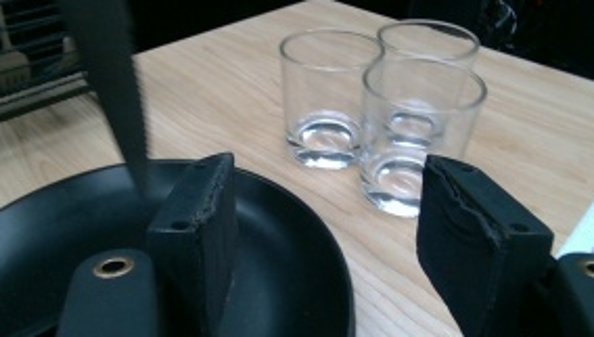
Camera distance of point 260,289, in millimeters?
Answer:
I'd say 234 mm.
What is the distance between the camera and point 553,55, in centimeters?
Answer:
Approximately 184.1 cm.
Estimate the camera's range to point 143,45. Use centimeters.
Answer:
122.3 cm or so.
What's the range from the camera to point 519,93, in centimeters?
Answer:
Depth: 44.5 cm.
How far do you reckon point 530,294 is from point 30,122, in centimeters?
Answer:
Just about 42.9 cm.
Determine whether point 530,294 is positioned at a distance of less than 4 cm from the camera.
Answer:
no
